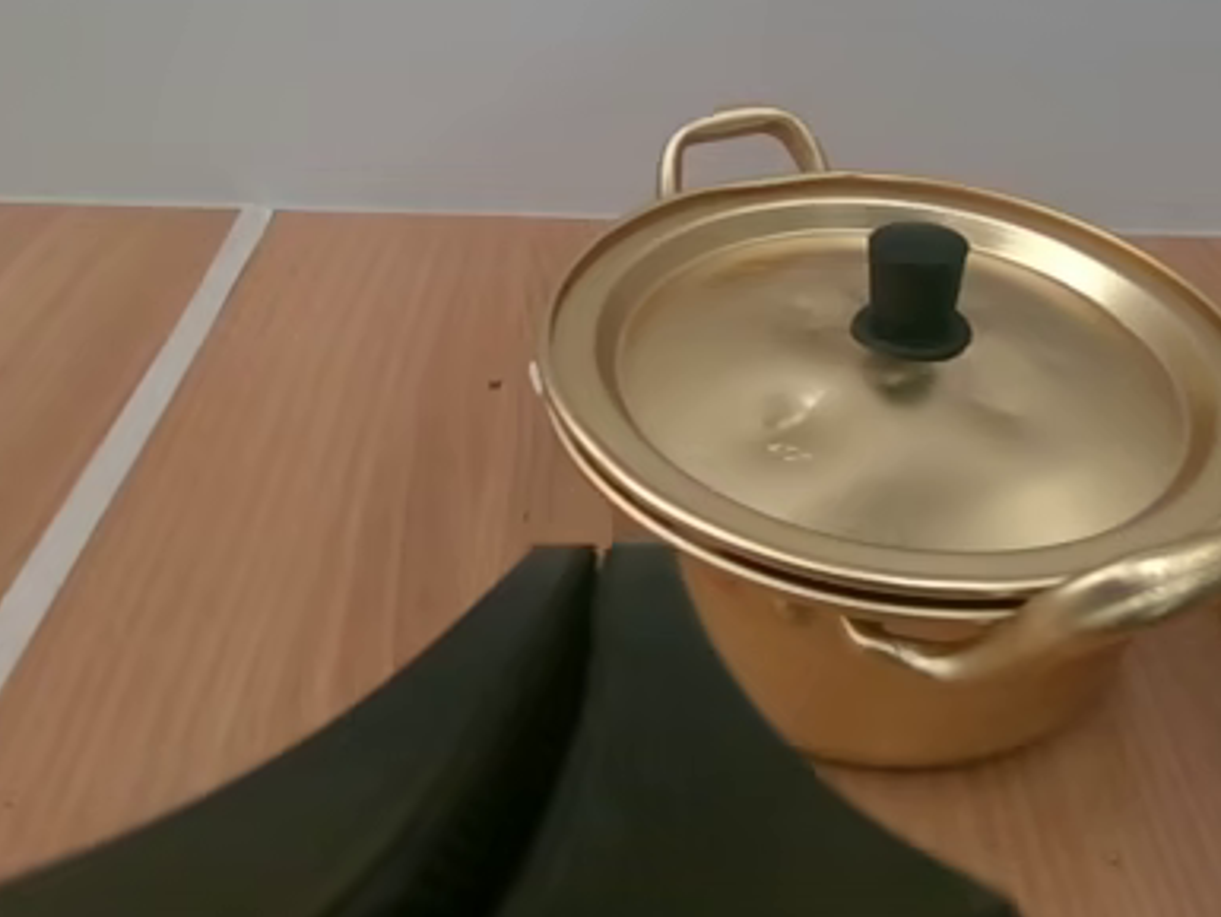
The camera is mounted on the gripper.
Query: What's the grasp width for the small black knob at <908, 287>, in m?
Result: 0.020m.
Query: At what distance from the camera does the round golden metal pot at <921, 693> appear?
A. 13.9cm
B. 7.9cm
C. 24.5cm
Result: C
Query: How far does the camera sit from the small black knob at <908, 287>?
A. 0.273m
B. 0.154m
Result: A
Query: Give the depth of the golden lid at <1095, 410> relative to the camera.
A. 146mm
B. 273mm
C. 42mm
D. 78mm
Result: B
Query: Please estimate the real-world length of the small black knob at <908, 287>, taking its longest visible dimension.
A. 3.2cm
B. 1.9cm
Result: A
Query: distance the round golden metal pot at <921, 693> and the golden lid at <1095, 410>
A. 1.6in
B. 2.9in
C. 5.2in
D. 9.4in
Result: B
